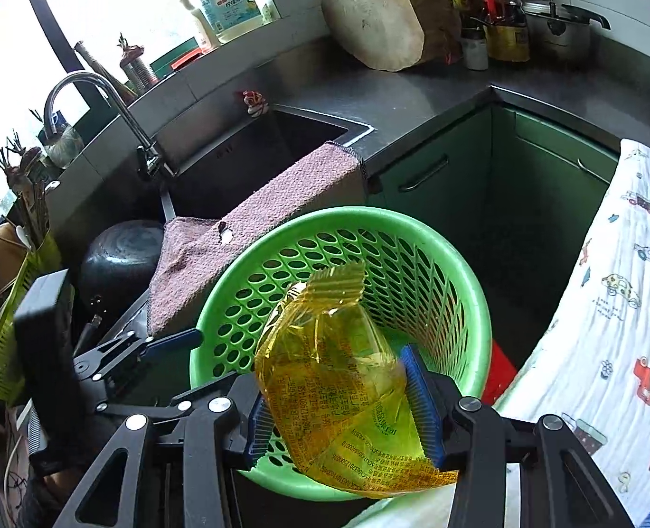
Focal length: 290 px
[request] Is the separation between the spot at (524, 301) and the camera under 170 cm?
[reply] yep
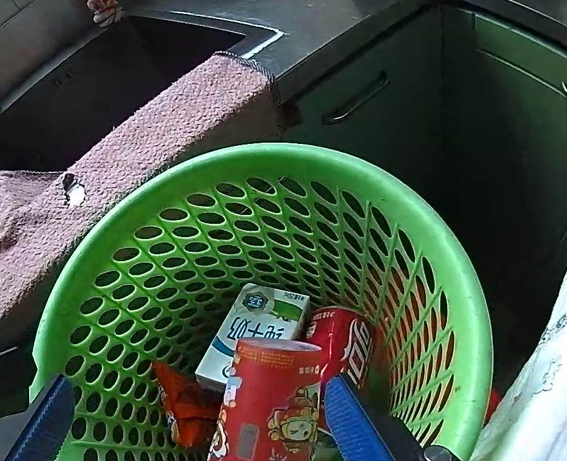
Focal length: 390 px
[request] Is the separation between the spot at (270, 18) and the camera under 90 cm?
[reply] yep
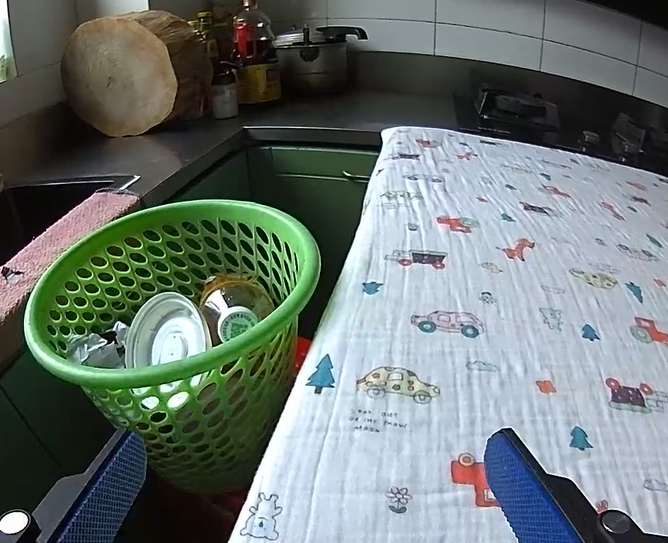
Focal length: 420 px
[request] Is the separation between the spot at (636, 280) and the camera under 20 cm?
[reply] nope
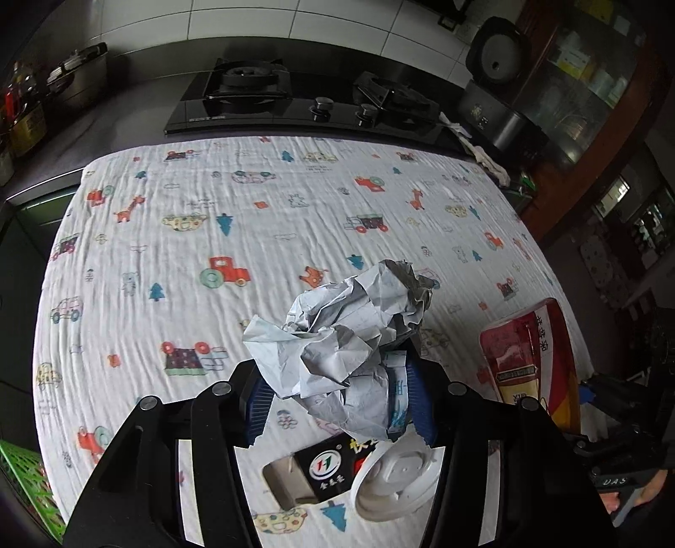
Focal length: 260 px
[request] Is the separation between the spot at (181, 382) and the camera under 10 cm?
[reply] nope
